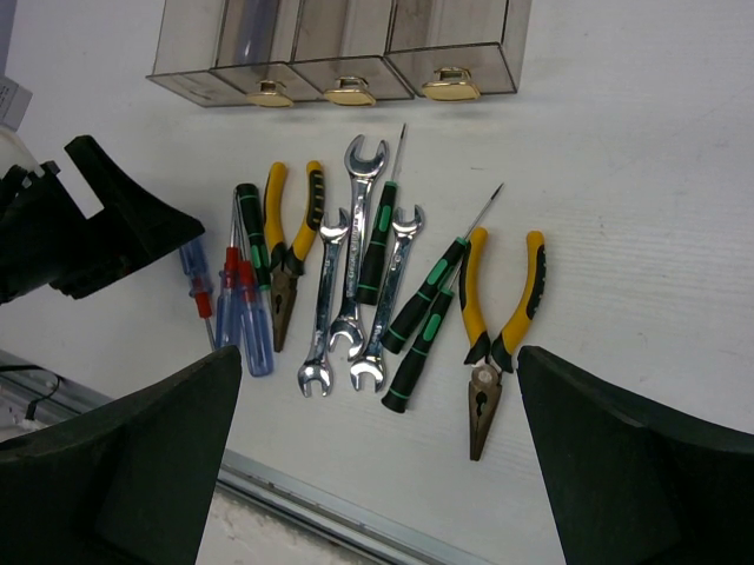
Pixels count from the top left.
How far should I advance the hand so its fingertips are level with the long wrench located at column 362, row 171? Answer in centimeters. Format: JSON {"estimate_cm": 24.2}
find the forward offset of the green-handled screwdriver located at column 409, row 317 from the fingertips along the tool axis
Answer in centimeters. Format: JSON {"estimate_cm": 13.0}
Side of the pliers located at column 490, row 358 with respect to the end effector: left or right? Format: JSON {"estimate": "right"}
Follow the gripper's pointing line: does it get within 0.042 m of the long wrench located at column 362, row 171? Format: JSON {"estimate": false}
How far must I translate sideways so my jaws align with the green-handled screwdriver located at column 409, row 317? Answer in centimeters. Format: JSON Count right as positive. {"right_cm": 2.3}
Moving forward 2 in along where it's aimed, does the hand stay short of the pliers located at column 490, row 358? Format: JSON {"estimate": true}
